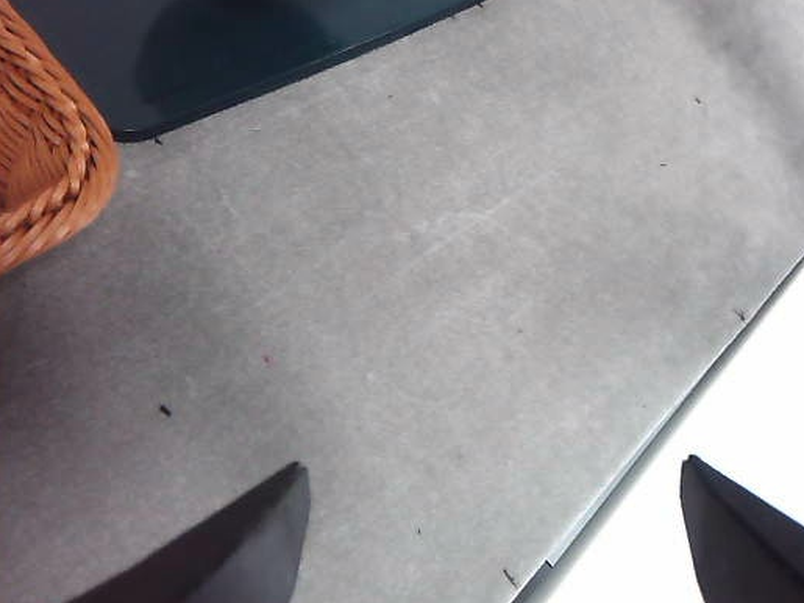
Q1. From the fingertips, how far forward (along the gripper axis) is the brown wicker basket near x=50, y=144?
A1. 5.6 in ahead.

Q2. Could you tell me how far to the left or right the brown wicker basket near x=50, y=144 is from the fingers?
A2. Looks like 6.0 in to the left.

